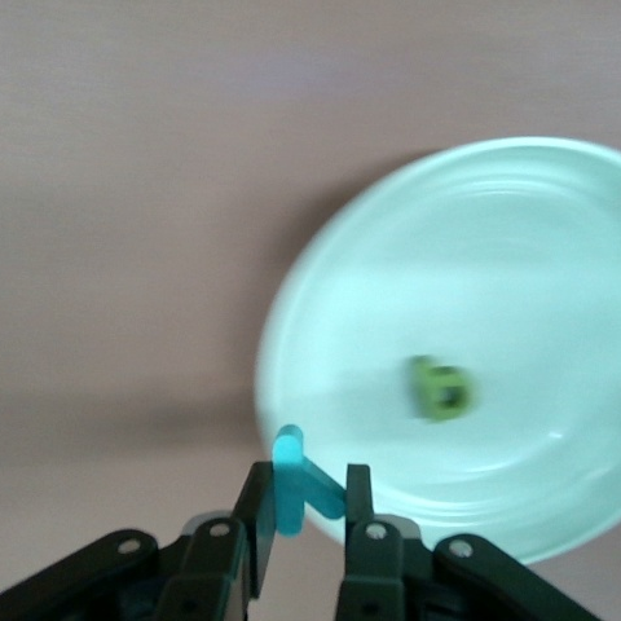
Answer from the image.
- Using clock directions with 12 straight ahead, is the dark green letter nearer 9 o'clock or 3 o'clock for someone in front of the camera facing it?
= 9 o'clock
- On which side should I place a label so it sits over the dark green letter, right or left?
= right
